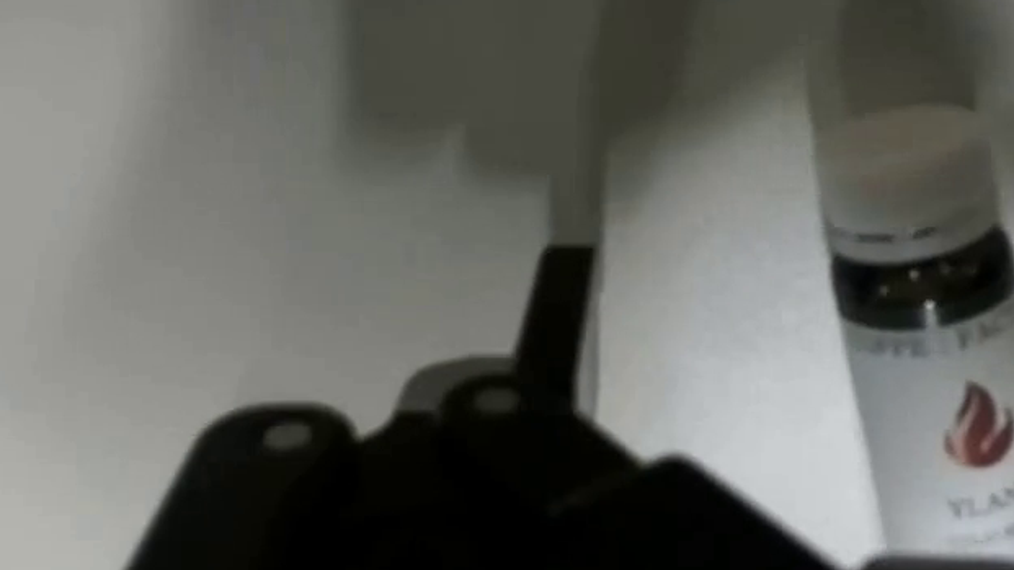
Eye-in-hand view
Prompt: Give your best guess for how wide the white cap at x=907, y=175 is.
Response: 2 cm

